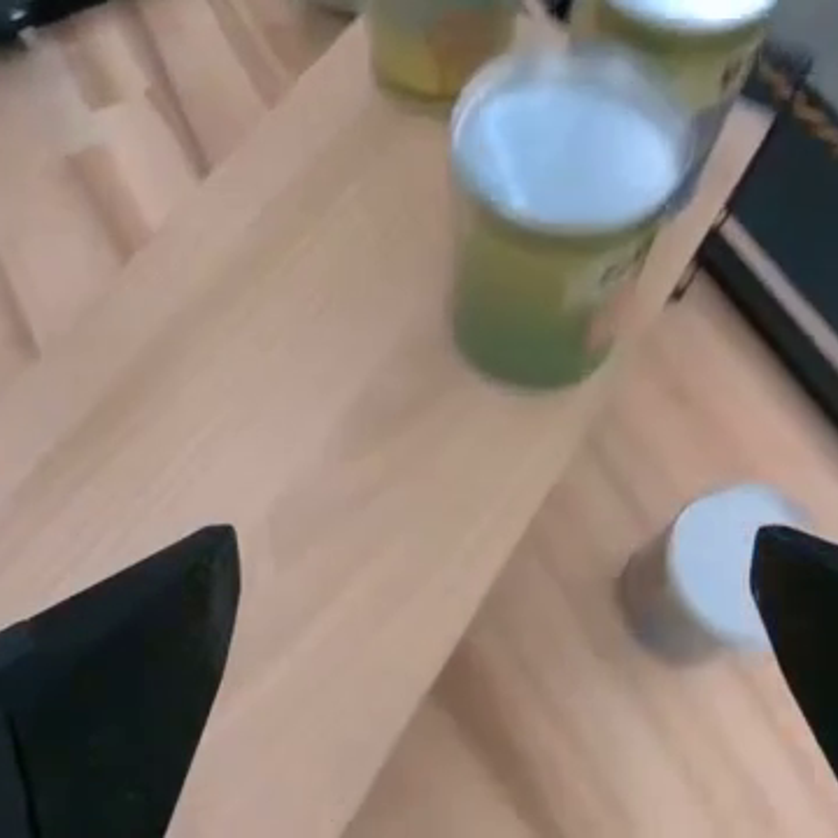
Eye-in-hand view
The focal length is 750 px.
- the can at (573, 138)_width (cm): 6
